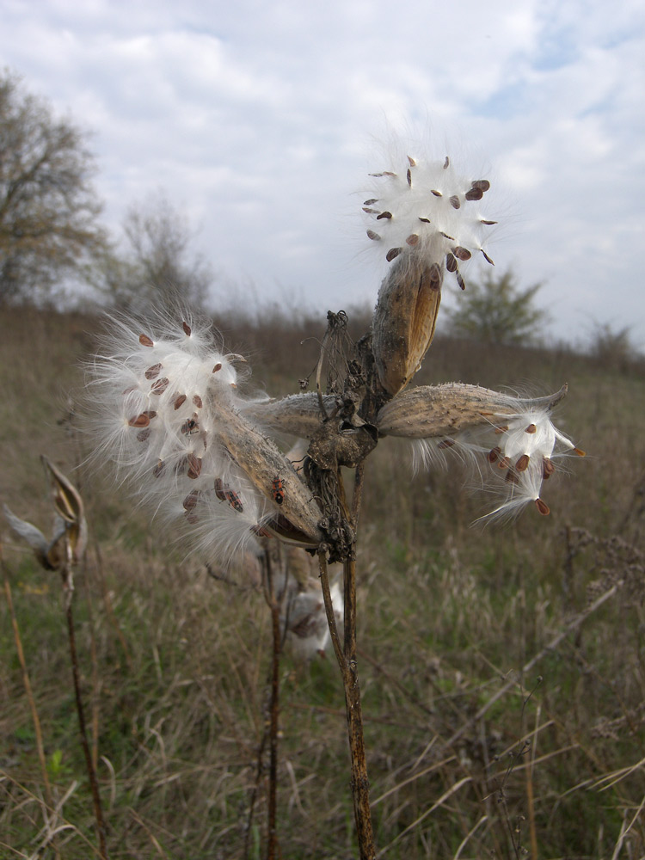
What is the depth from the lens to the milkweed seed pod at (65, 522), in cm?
55.8
